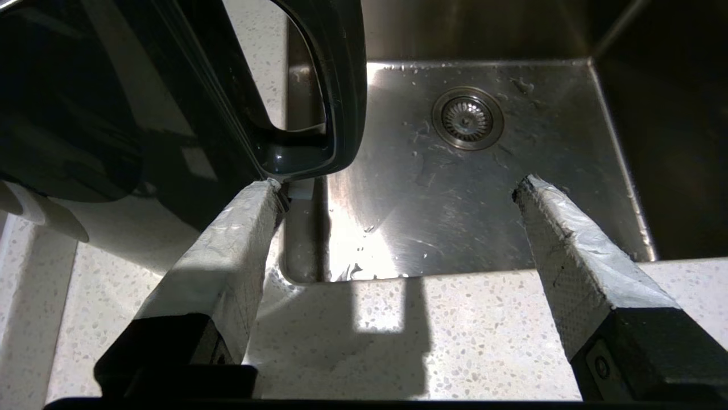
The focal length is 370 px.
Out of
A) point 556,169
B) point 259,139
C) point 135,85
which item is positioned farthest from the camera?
point 556,169

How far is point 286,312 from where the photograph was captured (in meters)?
0.27

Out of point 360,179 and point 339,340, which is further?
point 360,179

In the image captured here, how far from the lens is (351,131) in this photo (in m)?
0.17

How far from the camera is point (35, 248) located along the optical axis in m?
0.24

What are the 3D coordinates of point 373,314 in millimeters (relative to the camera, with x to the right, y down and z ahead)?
(5, 76, 273)

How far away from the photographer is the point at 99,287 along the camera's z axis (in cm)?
26.9

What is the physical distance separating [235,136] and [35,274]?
188 mm

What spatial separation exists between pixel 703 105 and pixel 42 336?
2.265 ft

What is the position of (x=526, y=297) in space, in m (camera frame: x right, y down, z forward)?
(0.122, 0.065, 0.280)

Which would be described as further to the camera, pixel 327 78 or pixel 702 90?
pixel 702 90

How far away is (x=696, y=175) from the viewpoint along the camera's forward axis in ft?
1.50

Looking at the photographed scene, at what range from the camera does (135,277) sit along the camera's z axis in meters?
0.27

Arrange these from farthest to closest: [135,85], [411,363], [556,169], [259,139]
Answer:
1. [556,169]
2. [411,363]
3. [259,139]
4. [135,85]

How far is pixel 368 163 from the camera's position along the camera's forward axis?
558mm

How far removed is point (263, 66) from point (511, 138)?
0.40 m

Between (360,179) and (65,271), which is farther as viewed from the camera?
(360,179)

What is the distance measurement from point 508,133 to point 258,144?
1.604ft

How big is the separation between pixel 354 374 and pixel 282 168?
0.499 feet

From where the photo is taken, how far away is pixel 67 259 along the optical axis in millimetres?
267

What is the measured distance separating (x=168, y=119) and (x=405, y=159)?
44.1cm

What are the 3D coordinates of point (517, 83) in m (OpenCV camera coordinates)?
(0.251, -0.211, 0.610)

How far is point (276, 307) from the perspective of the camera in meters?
0.27
